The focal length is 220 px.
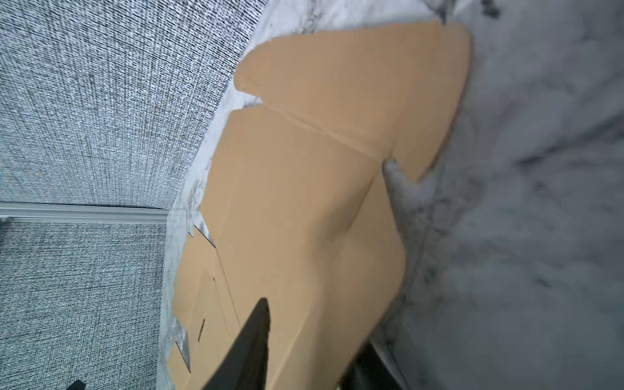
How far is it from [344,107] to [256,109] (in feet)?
0.390

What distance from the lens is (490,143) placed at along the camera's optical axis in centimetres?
6.6

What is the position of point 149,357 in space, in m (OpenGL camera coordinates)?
(-0.444, -0.453, -0.628)

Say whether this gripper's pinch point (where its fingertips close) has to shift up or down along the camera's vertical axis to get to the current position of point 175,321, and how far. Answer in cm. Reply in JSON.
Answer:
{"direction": "down", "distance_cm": 19.8}

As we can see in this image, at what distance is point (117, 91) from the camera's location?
30.2 centimetres

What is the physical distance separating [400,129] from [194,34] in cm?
26.2

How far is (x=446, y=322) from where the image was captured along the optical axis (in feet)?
0.232

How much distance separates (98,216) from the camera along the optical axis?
26.71 inches

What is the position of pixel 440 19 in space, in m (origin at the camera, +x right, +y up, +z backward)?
(0.051, 0.059, -0.081)

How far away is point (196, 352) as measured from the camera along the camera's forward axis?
0.287 meters

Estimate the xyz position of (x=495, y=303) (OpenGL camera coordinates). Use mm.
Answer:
(54, -30, -62)

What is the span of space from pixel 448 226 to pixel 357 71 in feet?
0.254

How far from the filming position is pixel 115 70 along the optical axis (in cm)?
27.5

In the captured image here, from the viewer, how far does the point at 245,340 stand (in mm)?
71

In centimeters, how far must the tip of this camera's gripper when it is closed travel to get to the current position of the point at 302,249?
3.7

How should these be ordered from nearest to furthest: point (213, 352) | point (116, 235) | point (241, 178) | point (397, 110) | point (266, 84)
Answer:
point (397, 110), point (266, 84), point (241, 178), point (213, 352), point (116, 235)

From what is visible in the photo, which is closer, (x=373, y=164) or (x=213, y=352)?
(x=373, y=164)

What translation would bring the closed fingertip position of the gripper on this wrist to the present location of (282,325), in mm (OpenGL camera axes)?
(-14, -27, -38)

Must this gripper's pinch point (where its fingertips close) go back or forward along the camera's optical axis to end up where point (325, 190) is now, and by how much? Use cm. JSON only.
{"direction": "forward", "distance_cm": 2.2}

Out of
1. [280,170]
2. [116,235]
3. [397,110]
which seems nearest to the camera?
[397,110]

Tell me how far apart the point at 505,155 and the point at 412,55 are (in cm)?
4.9

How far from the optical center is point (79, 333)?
23.03 inches

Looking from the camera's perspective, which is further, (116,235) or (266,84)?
(116,235)

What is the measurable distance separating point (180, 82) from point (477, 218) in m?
0.350

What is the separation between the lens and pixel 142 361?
61.9 centimetres
